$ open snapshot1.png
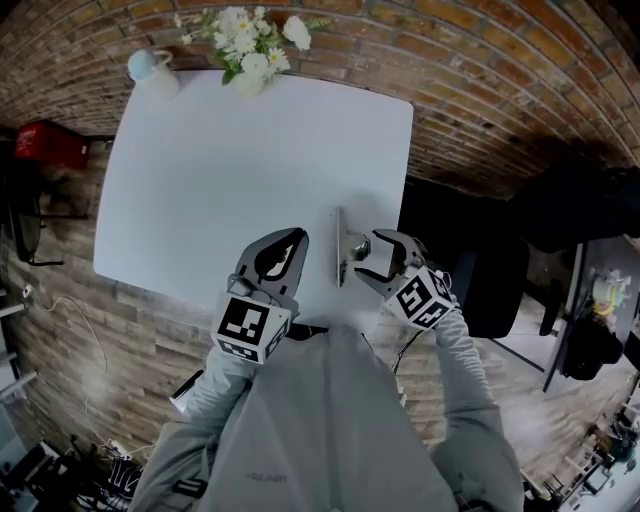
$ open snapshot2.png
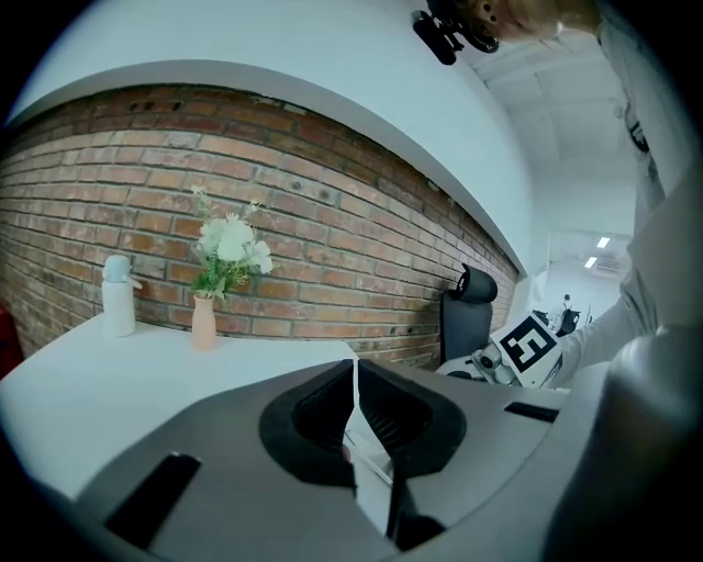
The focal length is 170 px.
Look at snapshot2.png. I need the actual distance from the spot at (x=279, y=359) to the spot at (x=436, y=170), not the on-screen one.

around 0.777 m

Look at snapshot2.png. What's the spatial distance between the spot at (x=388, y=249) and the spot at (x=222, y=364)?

around 0.582 m

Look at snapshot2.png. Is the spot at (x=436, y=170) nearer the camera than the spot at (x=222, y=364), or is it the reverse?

the spot at (x=222, y=364)

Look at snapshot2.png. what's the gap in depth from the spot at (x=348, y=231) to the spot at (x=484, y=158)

around 0.102 m

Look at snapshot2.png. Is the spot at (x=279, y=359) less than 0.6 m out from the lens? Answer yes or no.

yes

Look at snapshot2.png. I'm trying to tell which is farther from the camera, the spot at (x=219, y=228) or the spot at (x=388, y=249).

the spot at (x=388, y=249)

